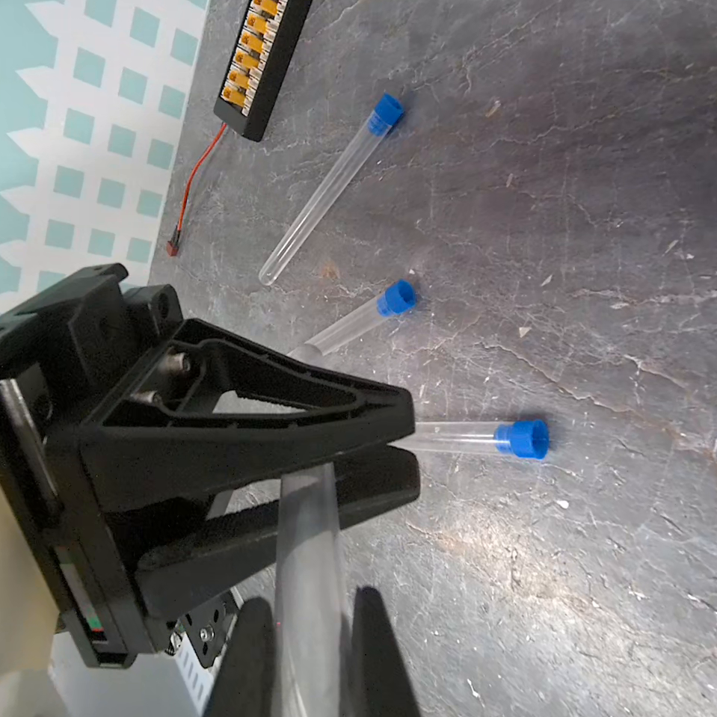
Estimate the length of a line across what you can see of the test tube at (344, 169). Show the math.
Physical span ≈ 16.4 cm
Edge pixels: (261, 280), (396, 100)
Apparent span = √((396 - 261)² + (280 - 100)²) = 225 px
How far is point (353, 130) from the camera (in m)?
0.348
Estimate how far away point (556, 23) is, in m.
0.243
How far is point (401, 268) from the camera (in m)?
0.306
